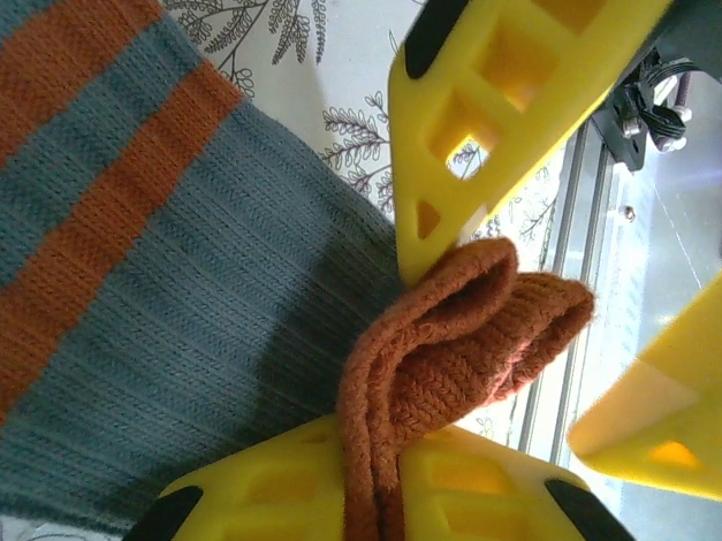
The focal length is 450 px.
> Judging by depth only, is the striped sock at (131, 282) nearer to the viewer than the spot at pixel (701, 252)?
Yes.
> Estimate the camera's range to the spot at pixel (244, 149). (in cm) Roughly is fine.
~9 cm.
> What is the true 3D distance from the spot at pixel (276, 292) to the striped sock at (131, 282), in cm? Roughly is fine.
~3 cm.
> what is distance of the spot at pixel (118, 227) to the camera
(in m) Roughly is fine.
~0.07 m.
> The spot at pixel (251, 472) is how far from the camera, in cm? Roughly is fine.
~7 cm.
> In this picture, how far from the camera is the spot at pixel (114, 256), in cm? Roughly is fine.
~7 cm.
